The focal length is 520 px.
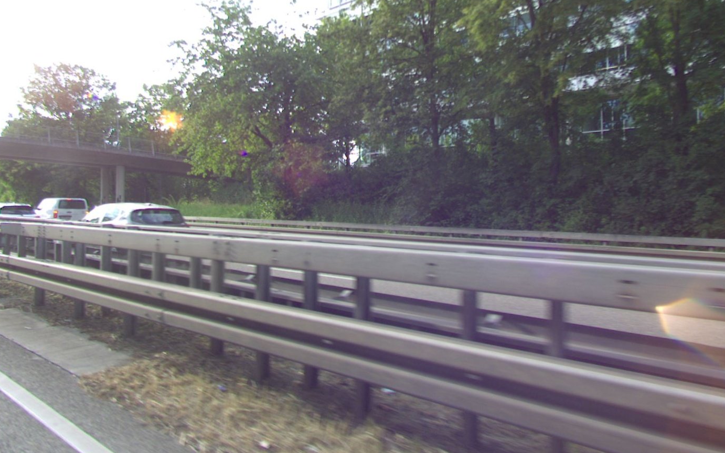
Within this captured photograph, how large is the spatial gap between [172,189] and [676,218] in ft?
166

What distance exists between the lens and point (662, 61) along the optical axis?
1419 centimetres

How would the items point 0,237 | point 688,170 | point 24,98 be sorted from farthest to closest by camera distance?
1. point 24,98
2. point 688,170
3. point 0,237

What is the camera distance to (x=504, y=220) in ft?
57.5

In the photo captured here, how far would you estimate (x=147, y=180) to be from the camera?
174 ft

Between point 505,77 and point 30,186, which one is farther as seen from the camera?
point 30,186

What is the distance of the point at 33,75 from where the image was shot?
4722 centimetres

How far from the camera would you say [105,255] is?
262 inches

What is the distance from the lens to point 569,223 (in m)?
16.1

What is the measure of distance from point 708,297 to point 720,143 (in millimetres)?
5954

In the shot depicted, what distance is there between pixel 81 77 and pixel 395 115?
132 feet

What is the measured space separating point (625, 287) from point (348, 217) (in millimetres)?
14188

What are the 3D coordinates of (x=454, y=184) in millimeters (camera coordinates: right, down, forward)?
(3286, -1465, 18780)

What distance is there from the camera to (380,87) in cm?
1745

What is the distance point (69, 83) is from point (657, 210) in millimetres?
48803

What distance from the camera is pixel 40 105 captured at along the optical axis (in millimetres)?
45596

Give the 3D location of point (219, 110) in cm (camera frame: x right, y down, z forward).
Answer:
(-644, -507, 2306)

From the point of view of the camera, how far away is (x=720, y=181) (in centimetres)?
1382

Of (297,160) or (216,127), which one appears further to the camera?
(216,127)

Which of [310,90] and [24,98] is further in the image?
[24,98]

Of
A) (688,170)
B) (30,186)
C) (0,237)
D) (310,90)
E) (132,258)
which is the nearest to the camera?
(132,258)

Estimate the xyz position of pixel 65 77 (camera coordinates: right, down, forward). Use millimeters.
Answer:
(-26562, -12902, 45626)

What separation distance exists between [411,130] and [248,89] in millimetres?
6778
